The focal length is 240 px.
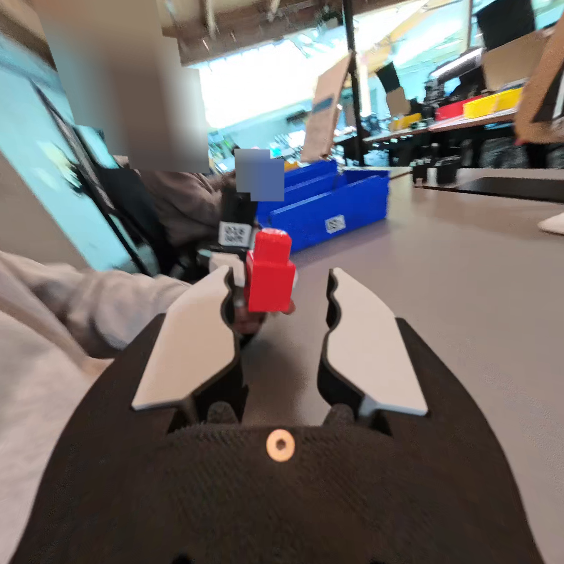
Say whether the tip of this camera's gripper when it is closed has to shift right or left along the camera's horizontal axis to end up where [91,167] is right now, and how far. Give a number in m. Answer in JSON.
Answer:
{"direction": "left", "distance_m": 0.578}

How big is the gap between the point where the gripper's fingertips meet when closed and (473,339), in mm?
216

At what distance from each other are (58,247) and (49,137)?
1.88 metres

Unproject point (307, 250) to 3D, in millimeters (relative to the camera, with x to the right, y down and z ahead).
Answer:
(58, -71, 532)

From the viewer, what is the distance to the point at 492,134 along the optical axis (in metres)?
1.64

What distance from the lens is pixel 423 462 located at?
4.9cm

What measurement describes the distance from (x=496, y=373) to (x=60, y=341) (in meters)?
0.46

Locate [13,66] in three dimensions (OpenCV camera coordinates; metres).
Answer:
(-3.754, -3.012, 3.303)

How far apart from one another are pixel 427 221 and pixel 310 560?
21.94 inches

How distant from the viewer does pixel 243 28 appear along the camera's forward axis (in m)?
4.71

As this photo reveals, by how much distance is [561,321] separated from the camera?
0.22 metres

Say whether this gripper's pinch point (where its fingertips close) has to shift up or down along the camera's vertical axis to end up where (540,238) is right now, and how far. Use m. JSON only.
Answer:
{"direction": "up", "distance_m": 0.054}

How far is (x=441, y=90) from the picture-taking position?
82.44 inches

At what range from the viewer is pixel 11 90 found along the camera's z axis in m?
3.26

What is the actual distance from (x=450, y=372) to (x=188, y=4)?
6.39m

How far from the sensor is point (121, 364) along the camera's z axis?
7.1 cm

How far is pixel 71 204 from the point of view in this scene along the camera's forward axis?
3642 mm

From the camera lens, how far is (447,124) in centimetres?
181.3

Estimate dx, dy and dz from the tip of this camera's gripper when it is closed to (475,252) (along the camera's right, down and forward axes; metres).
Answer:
(0.286, -0.037, 0.204)

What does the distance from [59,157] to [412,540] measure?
549.5 cm

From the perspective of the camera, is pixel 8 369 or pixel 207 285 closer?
pixel 207 285

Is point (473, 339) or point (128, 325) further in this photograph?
point (128, 325)

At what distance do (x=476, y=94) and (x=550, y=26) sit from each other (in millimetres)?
500

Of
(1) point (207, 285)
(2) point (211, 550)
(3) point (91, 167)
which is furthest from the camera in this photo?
(3) point (91, 167)

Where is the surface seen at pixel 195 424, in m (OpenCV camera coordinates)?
(-0.024, 0.040, 0.067)

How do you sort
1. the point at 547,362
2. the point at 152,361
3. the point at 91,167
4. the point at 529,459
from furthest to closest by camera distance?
the point at 91,167, the point at 547,362, the point at 529,459, the point at 152,361

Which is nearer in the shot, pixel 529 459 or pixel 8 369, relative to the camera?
pixel 529 459
